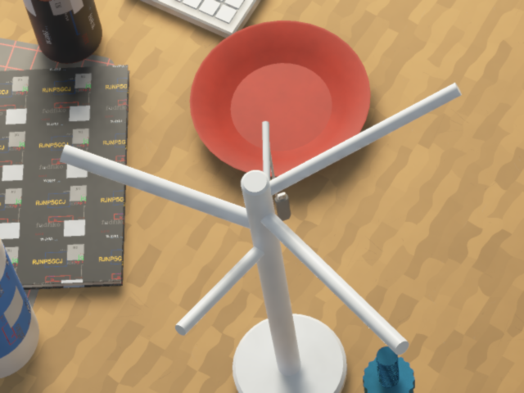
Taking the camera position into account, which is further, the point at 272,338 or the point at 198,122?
the point at 198,122

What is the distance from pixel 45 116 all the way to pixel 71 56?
0.069m

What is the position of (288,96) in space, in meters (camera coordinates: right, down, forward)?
(0.026, -0.098, 1.914)

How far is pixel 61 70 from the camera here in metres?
1.941

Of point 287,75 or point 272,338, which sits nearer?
point 272,338

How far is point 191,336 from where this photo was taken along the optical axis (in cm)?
180.7

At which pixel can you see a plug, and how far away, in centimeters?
[282, 206], 172.2 centimeters

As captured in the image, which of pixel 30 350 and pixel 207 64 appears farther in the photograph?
pixel 207 64

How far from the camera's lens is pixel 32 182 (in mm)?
1884

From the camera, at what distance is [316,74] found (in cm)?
192.3

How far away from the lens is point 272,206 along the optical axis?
1489mm

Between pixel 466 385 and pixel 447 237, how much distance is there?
0.492 feet

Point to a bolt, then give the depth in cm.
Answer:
(388, 374), 141.3 cm

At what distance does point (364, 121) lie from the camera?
6.142ft

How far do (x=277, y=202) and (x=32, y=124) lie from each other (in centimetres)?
32.1

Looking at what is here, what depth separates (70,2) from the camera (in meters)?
1.866

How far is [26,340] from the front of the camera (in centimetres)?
178.4

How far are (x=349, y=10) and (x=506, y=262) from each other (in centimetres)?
31.9

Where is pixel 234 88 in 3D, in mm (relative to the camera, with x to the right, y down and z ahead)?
(-27, -106, 1922)
